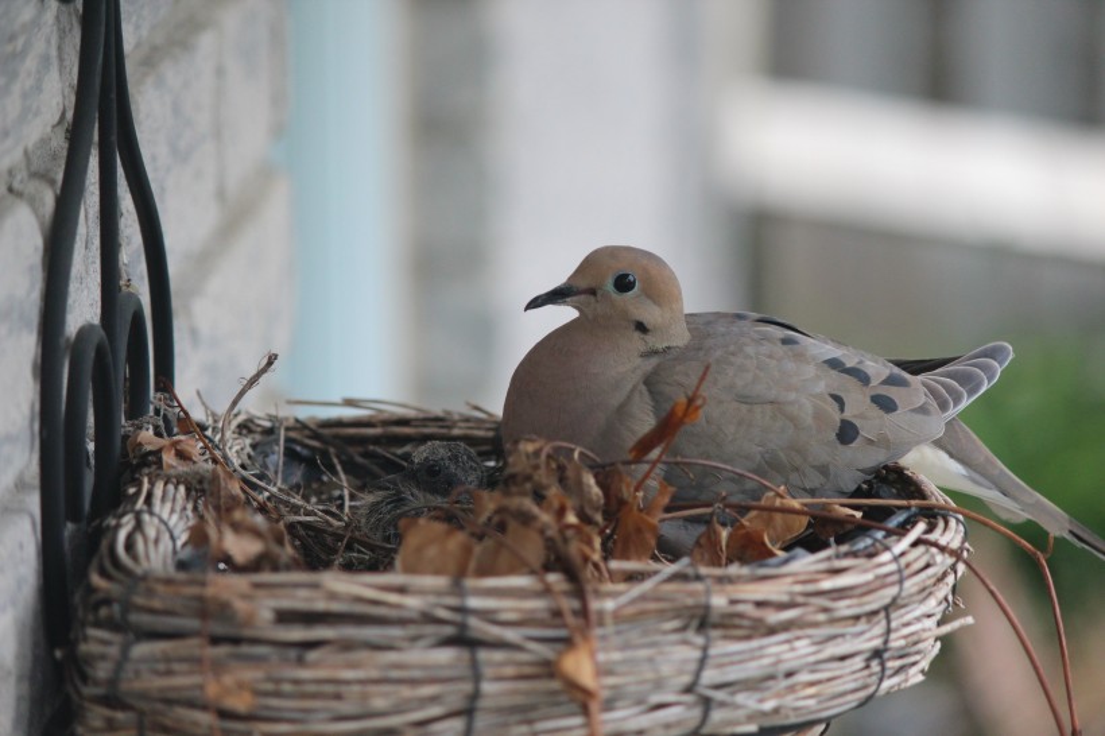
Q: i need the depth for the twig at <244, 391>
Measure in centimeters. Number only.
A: 92.7
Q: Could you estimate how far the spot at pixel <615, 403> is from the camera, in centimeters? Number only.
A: 101.5
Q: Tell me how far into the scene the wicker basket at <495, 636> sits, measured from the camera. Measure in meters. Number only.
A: 0.766
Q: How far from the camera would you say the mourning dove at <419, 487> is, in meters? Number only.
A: 1.021
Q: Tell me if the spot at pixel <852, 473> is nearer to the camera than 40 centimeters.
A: no
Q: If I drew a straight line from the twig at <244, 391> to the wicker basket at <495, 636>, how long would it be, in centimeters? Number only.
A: 20.9
